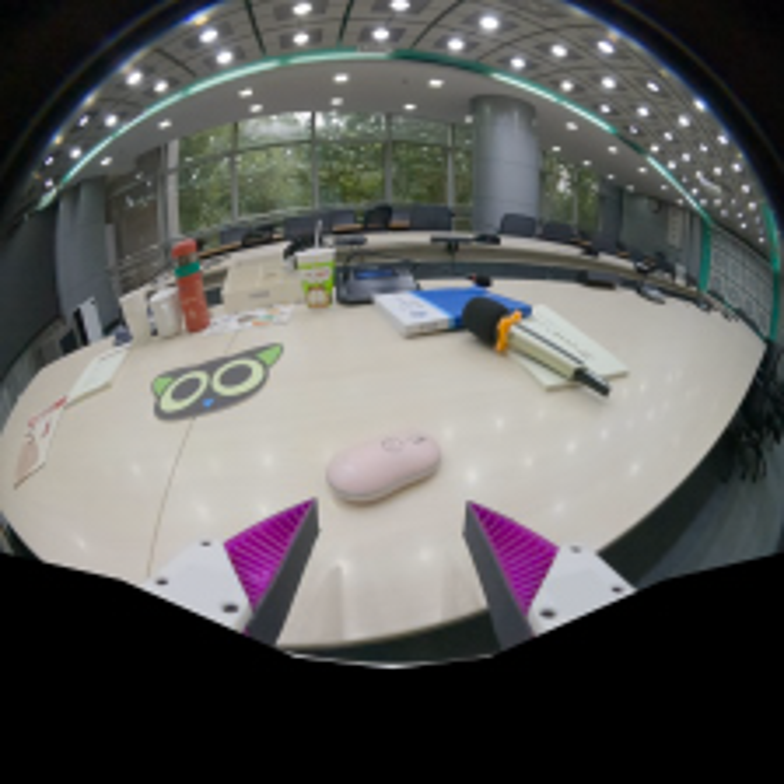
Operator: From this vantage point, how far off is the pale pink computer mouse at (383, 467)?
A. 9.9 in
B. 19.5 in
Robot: A
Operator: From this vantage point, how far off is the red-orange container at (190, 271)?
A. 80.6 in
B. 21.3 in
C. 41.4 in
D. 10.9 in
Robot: B
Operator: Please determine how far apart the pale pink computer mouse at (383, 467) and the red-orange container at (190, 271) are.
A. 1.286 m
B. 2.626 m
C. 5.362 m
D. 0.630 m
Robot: D
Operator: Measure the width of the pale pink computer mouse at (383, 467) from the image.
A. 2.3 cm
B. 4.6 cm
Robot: B
